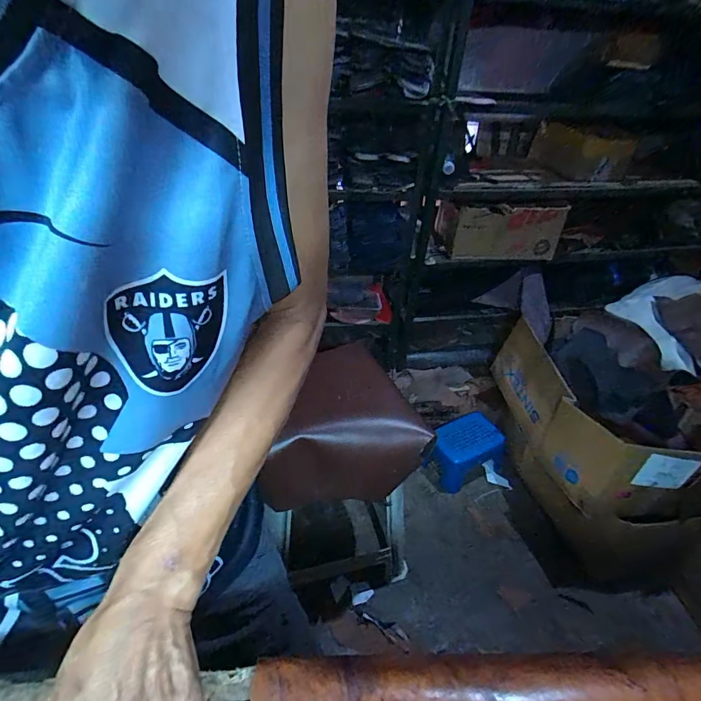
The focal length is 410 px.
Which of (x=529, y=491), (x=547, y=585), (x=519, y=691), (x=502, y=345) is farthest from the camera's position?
(x=502, y=345)

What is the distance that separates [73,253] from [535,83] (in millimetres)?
1805

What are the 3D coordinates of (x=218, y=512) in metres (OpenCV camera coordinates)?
(-0.093, 0.114, 0.288)

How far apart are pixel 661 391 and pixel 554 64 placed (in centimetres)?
116.3

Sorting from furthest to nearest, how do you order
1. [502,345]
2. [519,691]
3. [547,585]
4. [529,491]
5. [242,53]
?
[502,345], [529,491], [547,585], [519,691], [242,53]

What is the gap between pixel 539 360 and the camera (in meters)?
1.30

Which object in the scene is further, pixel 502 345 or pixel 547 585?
pixel 502 345

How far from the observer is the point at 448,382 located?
1773mm

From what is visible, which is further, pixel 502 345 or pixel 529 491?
pixel 502 345

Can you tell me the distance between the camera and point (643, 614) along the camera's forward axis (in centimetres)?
116.6

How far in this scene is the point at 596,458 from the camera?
1.06m

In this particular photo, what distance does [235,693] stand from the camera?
0.901ft

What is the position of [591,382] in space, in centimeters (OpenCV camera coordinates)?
(78.4, 10.4, 133.3)

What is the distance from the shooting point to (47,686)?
27.0cm

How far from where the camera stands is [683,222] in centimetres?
145.0

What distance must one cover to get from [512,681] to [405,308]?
134.7 centimetres

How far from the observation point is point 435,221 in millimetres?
1492

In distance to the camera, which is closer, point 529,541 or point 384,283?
point 529,541

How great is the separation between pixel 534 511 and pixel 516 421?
29.7 cm

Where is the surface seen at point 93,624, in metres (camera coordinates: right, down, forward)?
(-0.157, 0.167, 0.249)

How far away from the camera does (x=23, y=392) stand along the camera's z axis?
17.7cm

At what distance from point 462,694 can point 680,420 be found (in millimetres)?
1318

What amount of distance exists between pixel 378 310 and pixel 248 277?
1317 millimetres
